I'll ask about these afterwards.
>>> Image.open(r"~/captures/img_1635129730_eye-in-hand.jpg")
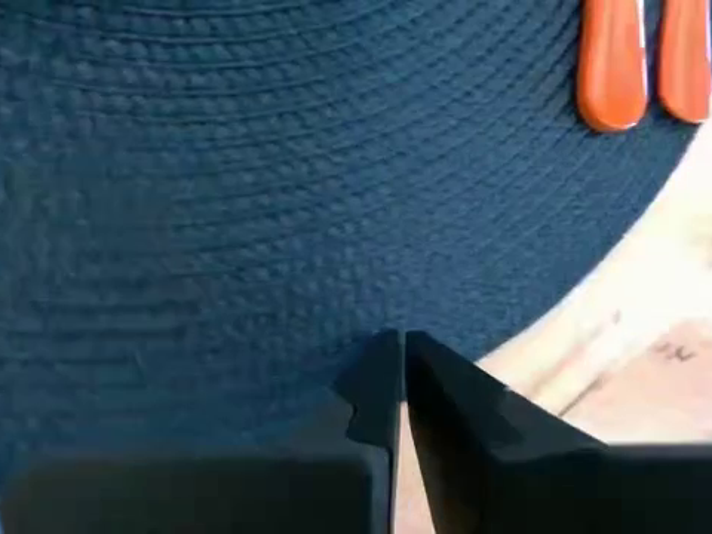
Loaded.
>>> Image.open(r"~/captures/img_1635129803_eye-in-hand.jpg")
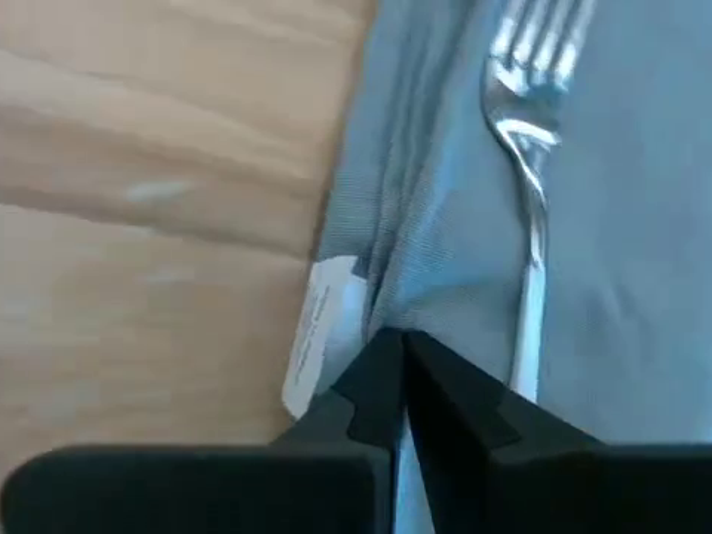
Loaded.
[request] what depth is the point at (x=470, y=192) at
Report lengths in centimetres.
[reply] 12.1 cm
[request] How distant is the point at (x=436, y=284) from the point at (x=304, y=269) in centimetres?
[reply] 3.4 cm
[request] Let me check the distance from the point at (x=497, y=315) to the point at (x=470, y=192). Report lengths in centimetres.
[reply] 3.2 cm
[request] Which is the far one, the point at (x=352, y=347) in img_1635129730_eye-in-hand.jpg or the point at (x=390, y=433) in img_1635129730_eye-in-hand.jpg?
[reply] the point at (x=352, y=347) in img_1635129730_eye-in-hand.jpg
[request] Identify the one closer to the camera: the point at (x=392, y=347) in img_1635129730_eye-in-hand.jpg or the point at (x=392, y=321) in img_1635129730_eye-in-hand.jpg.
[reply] the point at (x=392, y=347) in img_1635129730_eye-in-hand.jpg
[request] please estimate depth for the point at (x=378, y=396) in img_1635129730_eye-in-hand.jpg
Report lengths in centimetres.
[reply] 7.1 cm
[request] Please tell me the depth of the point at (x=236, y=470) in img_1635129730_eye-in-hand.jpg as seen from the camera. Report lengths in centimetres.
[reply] 3.4 cm
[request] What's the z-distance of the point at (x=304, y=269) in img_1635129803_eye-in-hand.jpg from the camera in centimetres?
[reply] 12.5 cm
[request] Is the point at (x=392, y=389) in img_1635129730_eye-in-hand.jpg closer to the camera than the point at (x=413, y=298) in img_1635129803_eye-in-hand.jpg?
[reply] yes
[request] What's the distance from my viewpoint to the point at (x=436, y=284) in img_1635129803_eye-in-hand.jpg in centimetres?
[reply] 11.6 cm
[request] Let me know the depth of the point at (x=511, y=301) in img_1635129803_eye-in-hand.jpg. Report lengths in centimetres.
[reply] 12.3 cm
